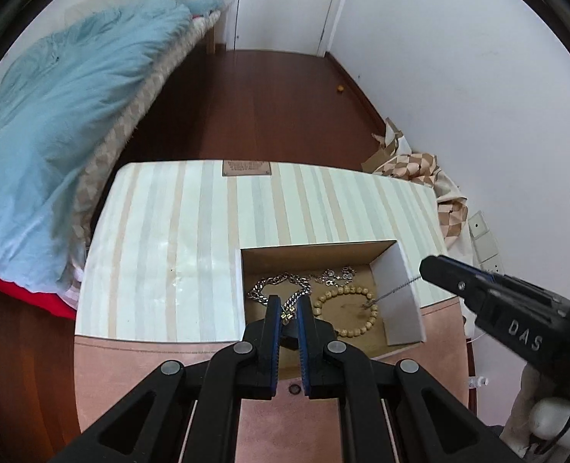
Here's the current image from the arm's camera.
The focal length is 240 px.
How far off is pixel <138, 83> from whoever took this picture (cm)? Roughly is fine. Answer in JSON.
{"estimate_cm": 41}
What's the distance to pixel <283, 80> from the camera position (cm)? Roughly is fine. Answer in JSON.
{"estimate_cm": 140}
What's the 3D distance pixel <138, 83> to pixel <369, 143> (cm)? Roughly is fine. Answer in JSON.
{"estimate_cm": 113}
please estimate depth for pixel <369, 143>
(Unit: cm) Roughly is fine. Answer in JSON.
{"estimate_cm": 117}
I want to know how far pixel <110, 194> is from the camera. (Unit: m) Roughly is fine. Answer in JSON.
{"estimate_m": 0.29}
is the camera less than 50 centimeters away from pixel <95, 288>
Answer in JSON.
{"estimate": true}
